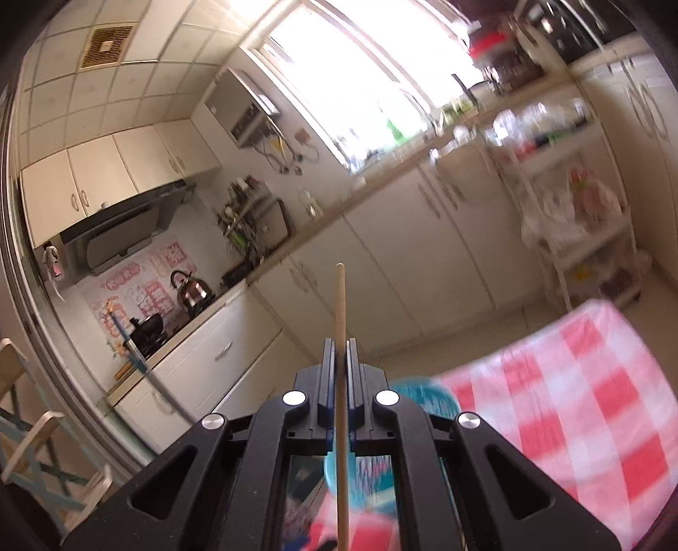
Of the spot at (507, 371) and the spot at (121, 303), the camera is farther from the spot at (121, 303).
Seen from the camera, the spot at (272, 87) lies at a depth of 1.35 m.
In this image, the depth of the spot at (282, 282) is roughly 1.38 m.
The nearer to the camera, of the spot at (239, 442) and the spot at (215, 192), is the spot at (239, 442).
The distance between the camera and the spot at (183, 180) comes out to 1.42 m.
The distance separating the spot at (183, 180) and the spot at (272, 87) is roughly 0.87 m.
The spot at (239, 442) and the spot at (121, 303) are 1.86 m apart.
